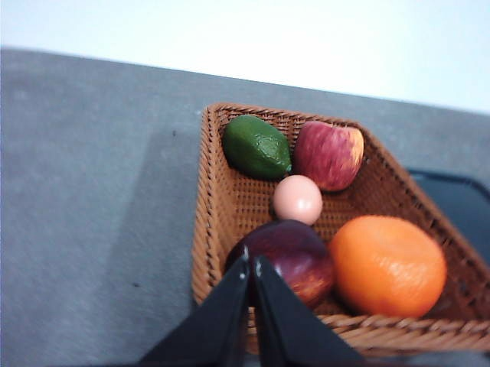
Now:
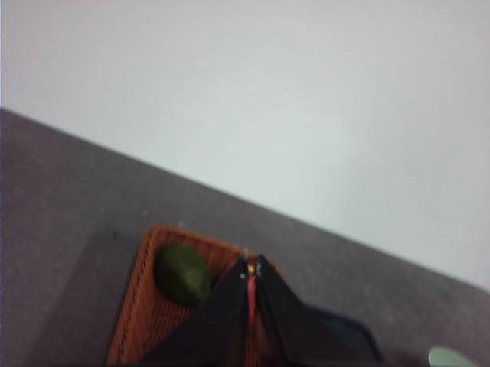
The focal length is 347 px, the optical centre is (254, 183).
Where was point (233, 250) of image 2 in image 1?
[305, 116]
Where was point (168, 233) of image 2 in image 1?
[228, 110]
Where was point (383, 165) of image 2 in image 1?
[459, 0]
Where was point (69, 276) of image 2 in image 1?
[138, 172]
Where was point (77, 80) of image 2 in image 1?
out of view
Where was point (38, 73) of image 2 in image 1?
out of view
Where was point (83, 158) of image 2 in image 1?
[122, 76]
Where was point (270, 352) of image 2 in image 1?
on the gripper
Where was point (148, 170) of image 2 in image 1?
[191, 78]
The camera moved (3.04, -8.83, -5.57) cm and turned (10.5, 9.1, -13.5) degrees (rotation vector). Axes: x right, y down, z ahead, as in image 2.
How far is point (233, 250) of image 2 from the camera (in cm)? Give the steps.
Match in image 1: (305, 116)
Lens distortion: small
Corrected for the turn = (305, 116) rotated by (-10.5, -9.1, 13.5) degrees = (256, 187)
Parallax in y = 187 - 250 = -63 px
Pixels from centre = 187 - 183 = 4 px
Depth = (focal length * move down - pixels from centre * move ahead) / parallax = (347 * (-8.83) - 4 * (-5.57)) / (-63) = (-3064.01 - (-22.28)) / (-63) = -3041.73 / (-63) = 48.3 cm
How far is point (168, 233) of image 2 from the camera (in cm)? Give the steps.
Match in image 1: (228, 110)
Lens distortion: small
Corrected for the turn = (228, 110) rotated by (-10.5, -9.1, 13.5) degrees = (184, 163)
Parallax in y = 163 - 233 = -70 px
Pixels from centre = 163 - 183 = -20 px
Depth = (focal length * move down - pixels from centre * move ahead) / parallax = (347 * (-8.83) - (-20) * (-5.57)) / (-70) = (-3064.01 - 111.4) / (-70) = -3175.41 / (-70) = 45.4 cm
